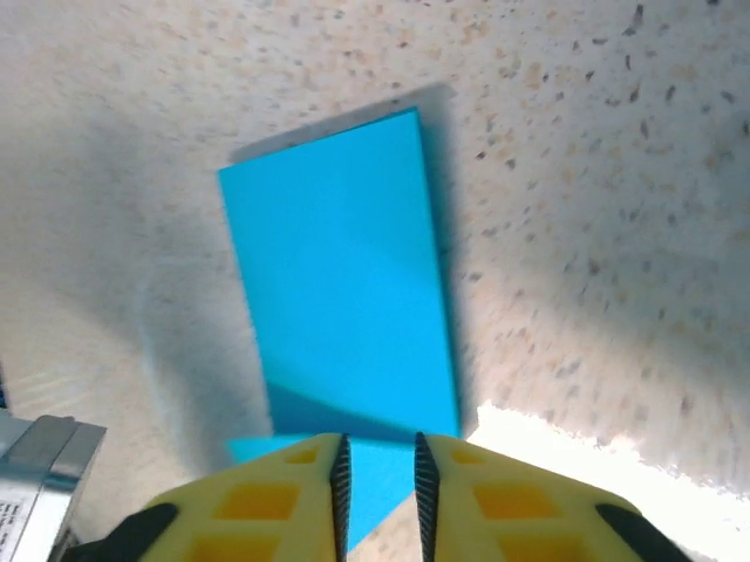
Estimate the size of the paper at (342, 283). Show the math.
Real size: about 10.2 cm
Opposite edges: (317, 140), (369, 438)
Size in the image = sqrt((369 - 317)^2 + (438 - 140)^2) = 303 px
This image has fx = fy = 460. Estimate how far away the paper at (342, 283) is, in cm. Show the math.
Depth = focal length * real size / size in the image = 460 * 10.2 / 303 = 15.5 cm
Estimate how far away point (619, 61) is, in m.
0.10
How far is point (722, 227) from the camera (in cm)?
9.0
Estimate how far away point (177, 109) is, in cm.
20.3
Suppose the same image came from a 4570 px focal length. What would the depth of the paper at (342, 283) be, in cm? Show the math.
Depth = focal length * real size / size in the image = 4570 * 10.2 / 303 = 153.8 cm
